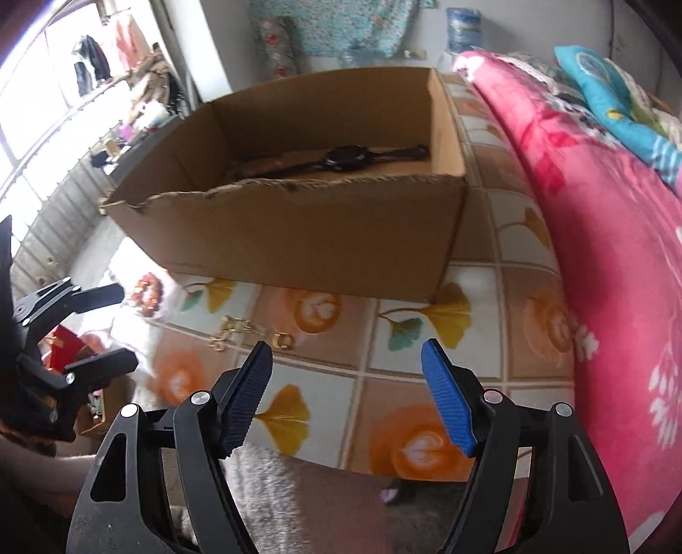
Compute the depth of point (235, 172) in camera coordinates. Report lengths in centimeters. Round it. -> 33 centimeters
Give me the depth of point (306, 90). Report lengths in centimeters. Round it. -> 25 centimeters
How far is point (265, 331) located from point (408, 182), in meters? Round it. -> 0.16 meters
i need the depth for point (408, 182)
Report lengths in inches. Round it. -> 4 inches
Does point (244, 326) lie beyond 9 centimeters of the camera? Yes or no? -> Yes
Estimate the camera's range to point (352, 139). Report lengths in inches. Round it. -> 12 inches
